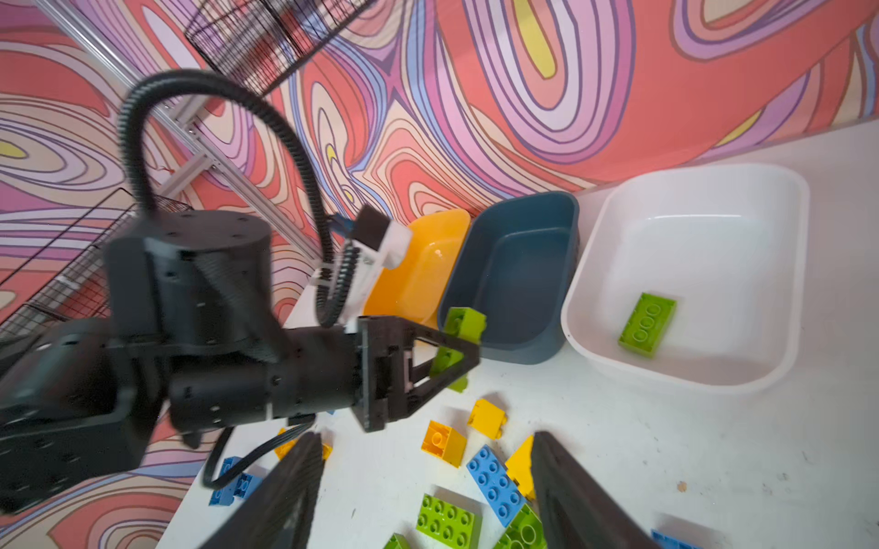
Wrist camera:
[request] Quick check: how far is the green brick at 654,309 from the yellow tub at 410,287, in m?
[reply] 0.390
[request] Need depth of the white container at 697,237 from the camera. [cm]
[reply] 36.1
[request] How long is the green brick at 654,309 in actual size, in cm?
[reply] 6.6
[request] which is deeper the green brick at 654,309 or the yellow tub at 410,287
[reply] yellow tub
